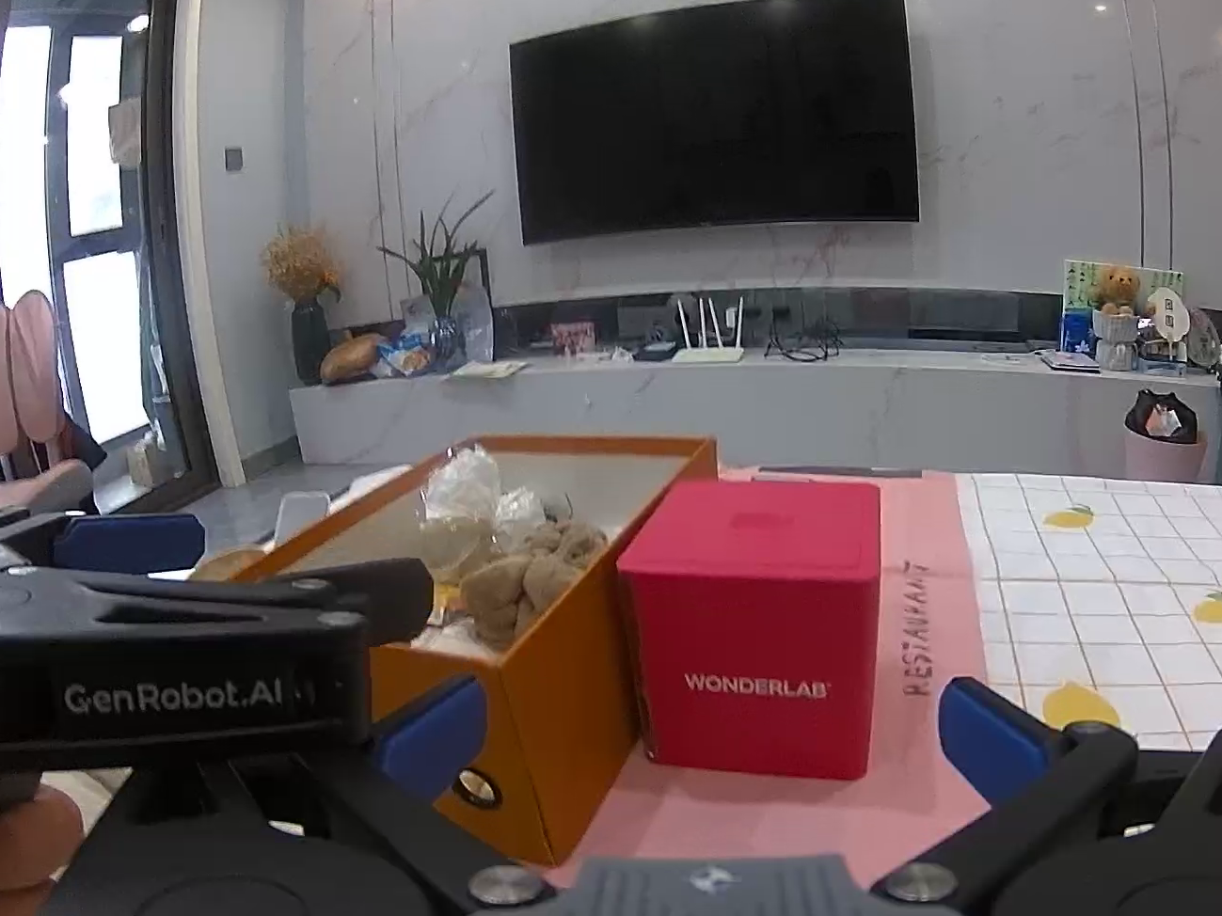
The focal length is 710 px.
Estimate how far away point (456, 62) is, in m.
1.883
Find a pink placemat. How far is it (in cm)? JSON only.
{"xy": [912, 798], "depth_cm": 31.6}
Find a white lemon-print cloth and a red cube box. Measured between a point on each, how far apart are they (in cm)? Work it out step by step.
White lemon-print cloth: at (1167, 611), depth: about 43.5 cm
Red cube box: at (750, 582), depth: about 29.5 cm
Gap in the image plane: about 31.8 cm
Depth gap = 43.5 - 29.5 = 14.0 cm
Total distance = sqrt(gap in the image plane^2 + depth gap^2) = sqrt(31.8^2 + 14.0^2) = 34.7 cm
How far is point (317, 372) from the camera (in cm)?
229.0
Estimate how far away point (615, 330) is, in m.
2.153
